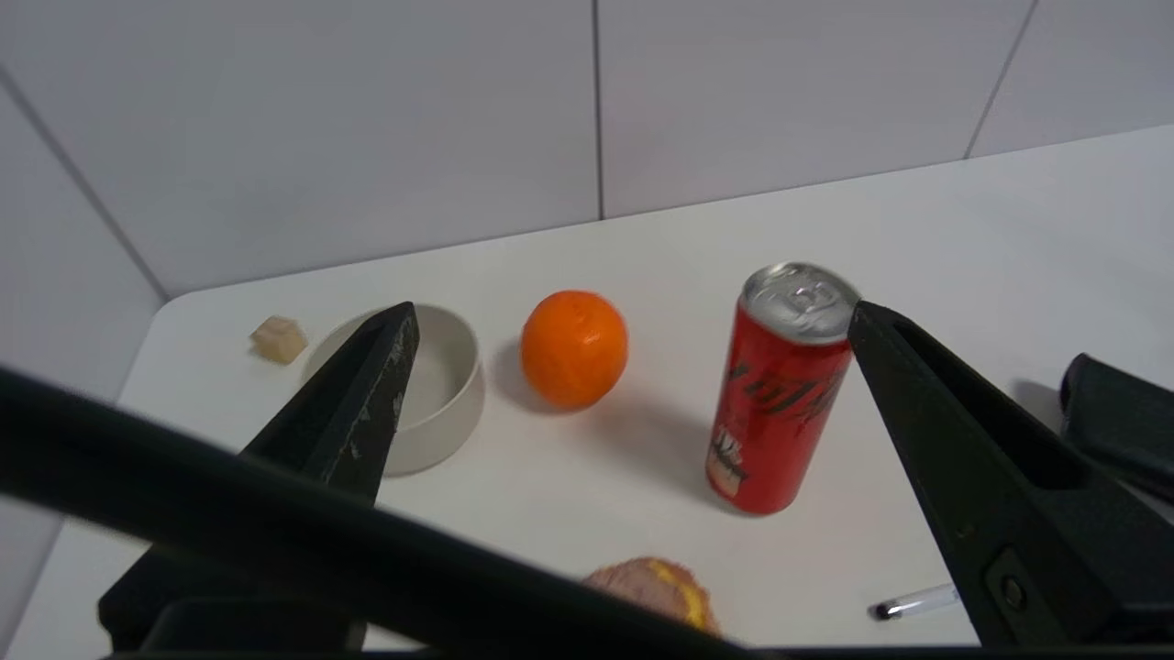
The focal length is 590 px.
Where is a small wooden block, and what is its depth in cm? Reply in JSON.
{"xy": [279, 340], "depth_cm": 44.6}
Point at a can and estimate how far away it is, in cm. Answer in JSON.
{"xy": [789, 358], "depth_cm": 24.9}
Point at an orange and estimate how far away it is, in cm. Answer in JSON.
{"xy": [572, 333], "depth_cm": 37.0}
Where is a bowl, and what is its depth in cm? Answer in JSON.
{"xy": [442, 356], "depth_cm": 41.9}
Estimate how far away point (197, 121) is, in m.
0.44
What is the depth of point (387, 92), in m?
0.45
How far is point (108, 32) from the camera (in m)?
0.39
